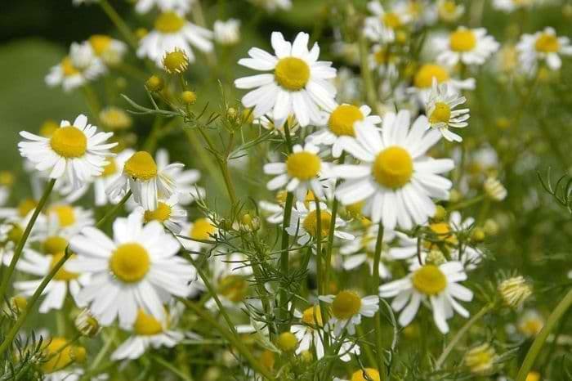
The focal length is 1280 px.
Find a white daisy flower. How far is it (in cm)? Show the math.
Location: (130, 269)
Edge pixels: (68, 266), (195, 275)
Size in pixels = √((195 - 68)² + (275 - 266)²) = 127 px
Actual size ≈ 2.1 cm
Depth = focal length × actual size / size in pixels = 1280 × 2.1 / 127 = 21.2 cm
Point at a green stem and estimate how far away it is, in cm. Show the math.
Location: (374, 293)
Edge pixels: (379, 222), (379, 373)
Size in pixels = 373 - 222 = 151 px
Actual size ≈ 2.7 cm
Depth = focal length × actual size / size in pixels = 1280 × 2.7 / 151 = 22.9 cm
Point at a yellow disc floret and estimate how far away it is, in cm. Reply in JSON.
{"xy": [393, 168], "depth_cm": 21.9}
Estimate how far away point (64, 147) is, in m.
0.258
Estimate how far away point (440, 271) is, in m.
0.243
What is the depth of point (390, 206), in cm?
21.7
